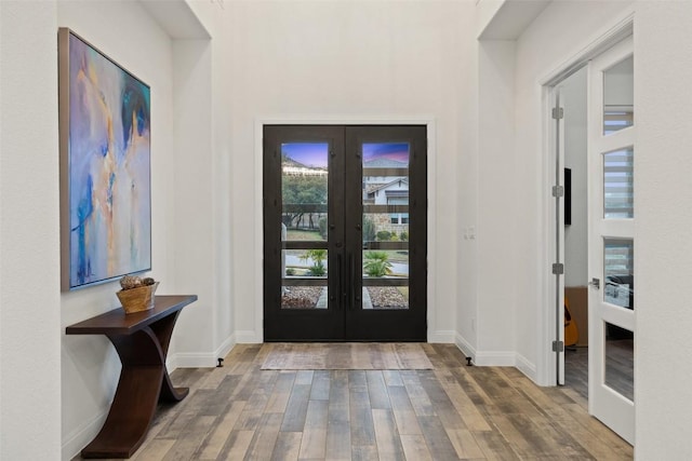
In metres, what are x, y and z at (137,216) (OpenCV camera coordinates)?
(-1.44, -0.10, 3.15)

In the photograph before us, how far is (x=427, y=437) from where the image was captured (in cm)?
261

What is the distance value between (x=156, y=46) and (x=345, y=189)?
2.16 metres

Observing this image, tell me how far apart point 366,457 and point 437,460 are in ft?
1.21

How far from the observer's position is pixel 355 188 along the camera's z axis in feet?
15.7

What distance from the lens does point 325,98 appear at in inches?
188

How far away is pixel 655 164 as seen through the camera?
1.67 metres

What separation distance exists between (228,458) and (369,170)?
314 centimetres

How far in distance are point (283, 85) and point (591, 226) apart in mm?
3252

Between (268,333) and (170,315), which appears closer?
(170,315)

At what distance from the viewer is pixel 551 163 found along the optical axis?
3.47 meters

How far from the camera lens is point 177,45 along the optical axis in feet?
12.8

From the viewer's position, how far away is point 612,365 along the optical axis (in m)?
2.72

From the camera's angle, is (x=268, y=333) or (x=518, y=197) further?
(x=268, y=333)

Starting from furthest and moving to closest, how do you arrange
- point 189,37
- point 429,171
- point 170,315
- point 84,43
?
1. point 429,171
2. point 189,37
3. point 170,315
4. point 84,43

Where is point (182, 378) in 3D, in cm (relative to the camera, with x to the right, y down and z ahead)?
(-131, 119, 366)

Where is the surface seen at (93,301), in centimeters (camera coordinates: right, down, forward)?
(-146, 41, 264)

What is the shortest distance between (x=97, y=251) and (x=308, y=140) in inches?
103

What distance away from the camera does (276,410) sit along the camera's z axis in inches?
119

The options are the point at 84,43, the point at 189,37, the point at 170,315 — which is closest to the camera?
the point at 84,43

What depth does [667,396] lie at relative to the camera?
1599 millimetres

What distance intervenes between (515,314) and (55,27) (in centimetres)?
376

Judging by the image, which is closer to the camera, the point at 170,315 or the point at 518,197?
the point at 170,315
